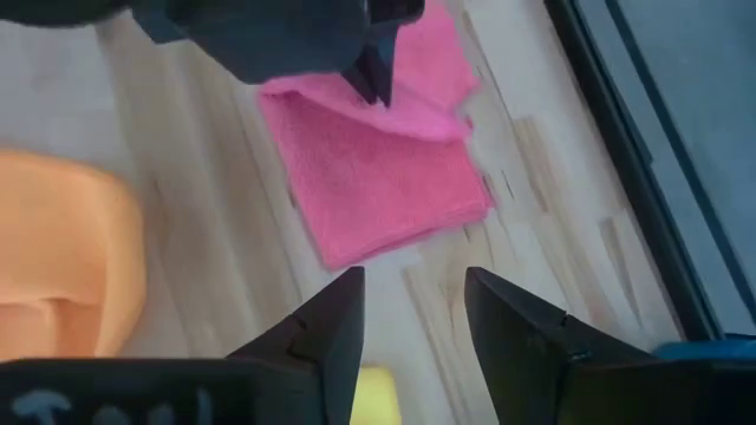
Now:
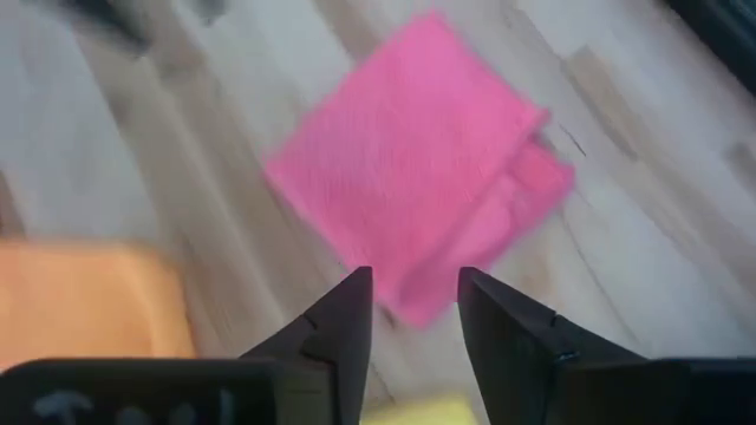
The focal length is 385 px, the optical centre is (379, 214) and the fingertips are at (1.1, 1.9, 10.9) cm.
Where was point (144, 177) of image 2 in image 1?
[122, 107]
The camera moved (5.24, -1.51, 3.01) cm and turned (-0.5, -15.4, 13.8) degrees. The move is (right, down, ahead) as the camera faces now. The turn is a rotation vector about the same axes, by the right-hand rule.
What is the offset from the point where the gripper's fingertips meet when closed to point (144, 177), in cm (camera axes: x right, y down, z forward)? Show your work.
Same point in image 1: (122, 107)
Lens distortion: small
Corrected for the turn = (122, 107) rotated by (0.5, 15.4, -13.8) degrees = (235, 162)
Disparity in x = 235 - 144 = 91 px
Pixels from centre = 235 - 379 = -144 px
Depth = (focal length × move right - pixels from centre × move ahead) / disparity = (385 × 5.24 - (-144) × 3.01) / 91 = (2017.4 - (-433.44)) / 91 = 2450.84 / 91 = 26.9 cm
Right of the camera ≈ -16.6 cm
Down from the camera ≈ -2.6 cm
Offset = (right, down, depth) - fingertips = (-16.6, -2.6, 26.9) - (1.1, 1.9, 10.9) = (-17.7, -4.5, 16.0) cm
Between the fingers? no
